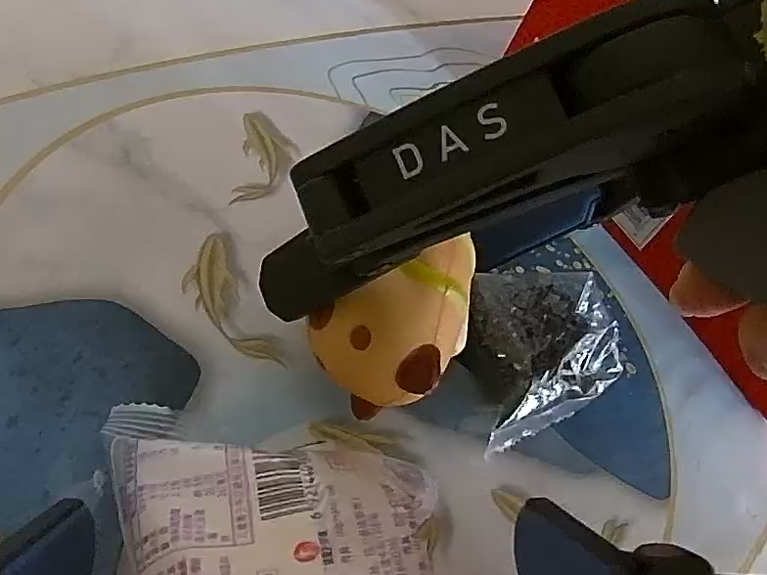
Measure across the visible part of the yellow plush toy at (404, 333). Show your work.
True size ≈ 4.3 cm
Opposite edges: (330, 376), (468, 297)
Size in the image = √((468 - 330)² + (376 - 297)²) = 159 px
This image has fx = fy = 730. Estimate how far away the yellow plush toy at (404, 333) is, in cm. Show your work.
Depth = focal length · true size / size in the image = 730 · 4.3 / 159 = 19.7 cm
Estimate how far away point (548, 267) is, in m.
0.28
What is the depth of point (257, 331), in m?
0.21
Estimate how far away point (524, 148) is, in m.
0.11
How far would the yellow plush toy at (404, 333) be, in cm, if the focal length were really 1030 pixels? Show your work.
Depth = focal length · true size / size in the image = 1030 · 4.3 / 159 = 27.9 cm
